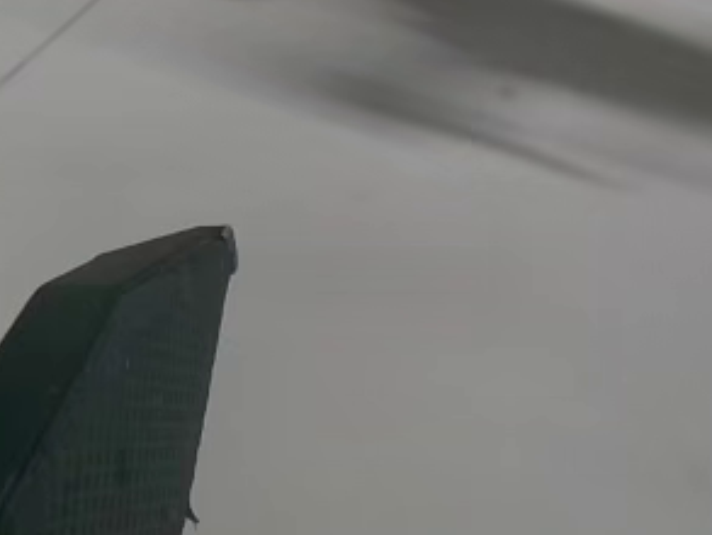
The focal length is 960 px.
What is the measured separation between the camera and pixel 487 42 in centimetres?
39.9

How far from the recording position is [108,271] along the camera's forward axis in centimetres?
8.7

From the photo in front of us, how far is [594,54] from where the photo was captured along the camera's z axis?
1.300 ft

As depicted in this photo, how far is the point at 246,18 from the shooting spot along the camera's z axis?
0.406 m

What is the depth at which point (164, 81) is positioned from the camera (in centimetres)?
37.4

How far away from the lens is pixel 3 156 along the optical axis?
1.119 ft

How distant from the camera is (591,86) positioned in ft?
1.249

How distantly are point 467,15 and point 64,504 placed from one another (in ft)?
1.220

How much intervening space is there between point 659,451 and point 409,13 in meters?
0.226

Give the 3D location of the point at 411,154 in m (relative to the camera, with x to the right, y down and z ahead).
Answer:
(0.021, -0.042, 0.350)

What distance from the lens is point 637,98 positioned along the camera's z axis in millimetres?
377

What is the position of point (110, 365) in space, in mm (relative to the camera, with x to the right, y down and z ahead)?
(-18, 7, 75)

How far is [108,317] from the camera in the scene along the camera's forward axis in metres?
0.076

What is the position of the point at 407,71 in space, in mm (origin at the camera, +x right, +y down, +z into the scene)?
(21, -79, 383)

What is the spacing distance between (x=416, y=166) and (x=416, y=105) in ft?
0.114

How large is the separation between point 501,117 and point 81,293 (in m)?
0.302
